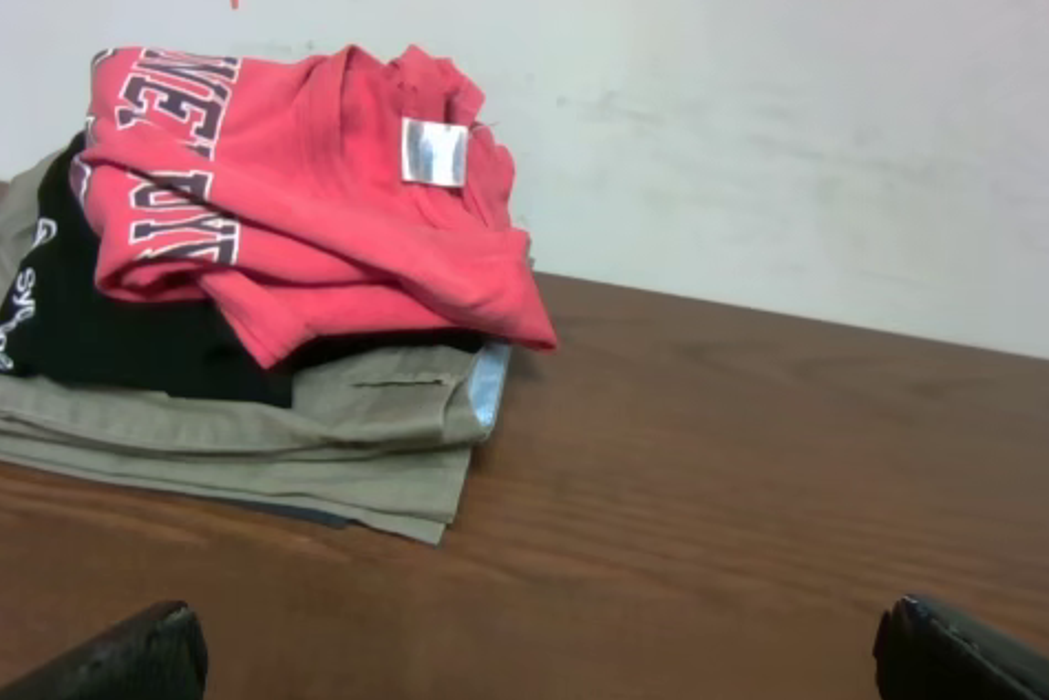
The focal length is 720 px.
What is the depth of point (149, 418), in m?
0.302
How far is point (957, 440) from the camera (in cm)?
50.6
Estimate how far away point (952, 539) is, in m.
0.407
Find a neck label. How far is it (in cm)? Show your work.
Pixel: (431, 153)
Endpoints: (435, 122), (435, 184)
Apparent span = 184 - 122 = 62 px
True span ≈ 3.4 cm
Distance from the camera = focal length · true span / apparent span = 720 · 3.4 / 62 = 39.5 cm
